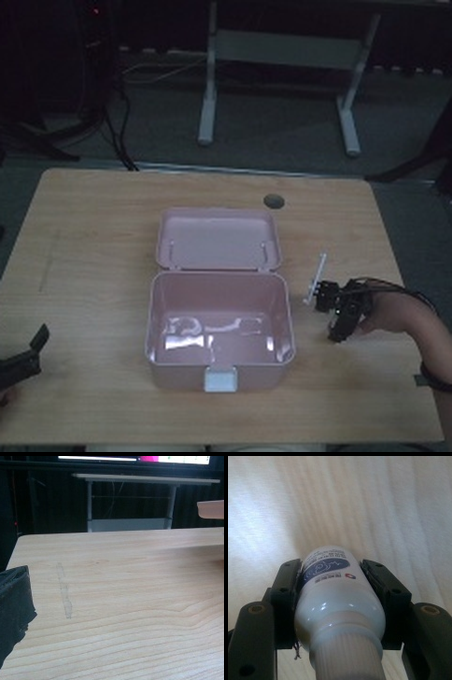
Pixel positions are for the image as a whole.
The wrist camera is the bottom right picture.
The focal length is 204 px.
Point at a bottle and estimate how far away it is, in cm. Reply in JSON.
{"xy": [337, 596], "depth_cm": 7.0}
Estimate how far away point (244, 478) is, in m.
0.110
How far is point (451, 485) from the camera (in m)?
0.112
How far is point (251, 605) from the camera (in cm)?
7.4
